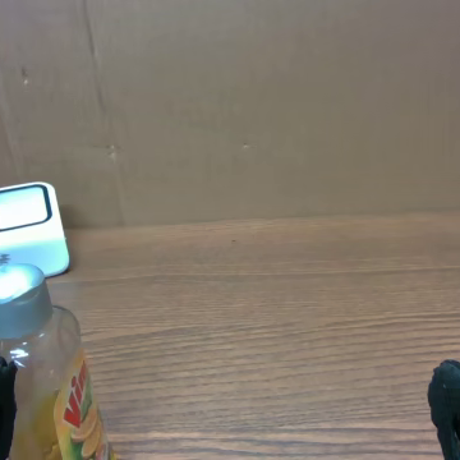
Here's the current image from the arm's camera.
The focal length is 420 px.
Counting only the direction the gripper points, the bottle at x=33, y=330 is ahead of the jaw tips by 0.080 meters.
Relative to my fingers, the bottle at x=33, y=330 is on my left.
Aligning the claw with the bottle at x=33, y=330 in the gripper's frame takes 0.092 meters to the left and 0.050 meters down.
